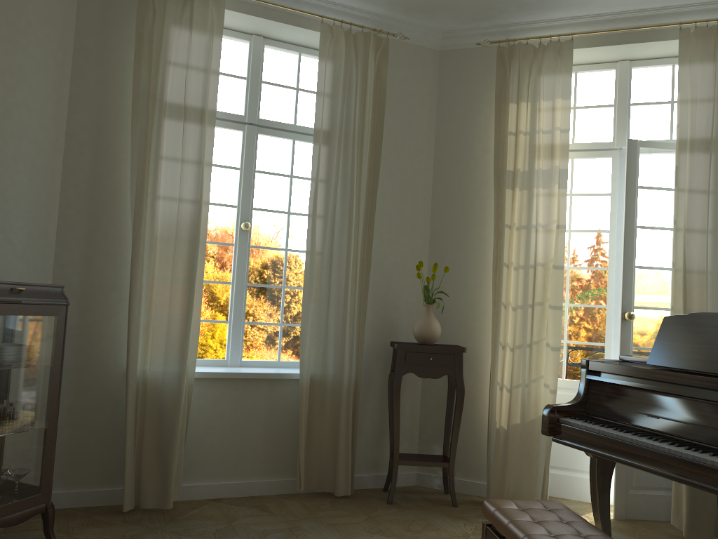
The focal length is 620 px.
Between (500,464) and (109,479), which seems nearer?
(109,479)

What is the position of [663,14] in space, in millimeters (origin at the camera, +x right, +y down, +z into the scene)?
(2168, -1814, 4424)

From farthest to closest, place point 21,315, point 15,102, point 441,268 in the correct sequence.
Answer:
point 441,268 > point 15,102 > point 21,315

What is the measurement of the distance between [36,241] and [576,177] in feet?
12.8

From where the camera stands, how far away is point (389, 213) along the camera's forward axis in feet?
15.9

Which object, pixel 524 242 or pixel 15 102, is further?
pixel 524 242

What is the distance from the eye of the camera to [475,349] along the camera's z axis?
15.7 ft

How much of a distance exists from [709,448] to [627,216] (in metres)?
2.19

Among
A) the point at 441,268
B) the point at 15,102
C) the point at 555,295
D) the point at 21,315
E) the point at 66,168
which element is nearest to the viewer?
the point at 21,315

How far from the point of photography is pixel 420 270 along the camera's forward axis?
195 inches

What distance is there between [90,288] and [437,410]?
2682 mm

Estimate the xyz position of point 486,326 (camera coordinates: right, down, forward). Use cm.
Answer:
(98, 44, 477)

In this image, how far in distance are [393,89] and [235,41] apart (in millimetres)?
1265

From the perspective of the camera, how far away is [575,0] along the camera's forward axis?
14.3 ft

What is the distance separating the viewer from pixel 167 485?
153 inches

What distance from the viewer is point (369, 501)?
4392 millimetres

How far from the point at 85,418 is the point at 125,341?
535mm

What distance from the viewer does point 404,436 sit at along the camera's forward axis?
15.9 feet

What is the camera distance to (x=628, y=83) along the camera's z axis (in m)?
4.81

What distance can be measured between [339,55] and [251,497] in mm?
3206

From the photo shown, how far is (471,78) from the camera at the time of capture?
4970 millimetres

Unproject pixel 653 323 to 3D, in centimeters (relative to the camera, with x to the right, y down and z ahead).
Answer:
(211, 38, 445)

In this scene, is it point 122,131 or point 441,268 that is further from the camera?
point 441,268
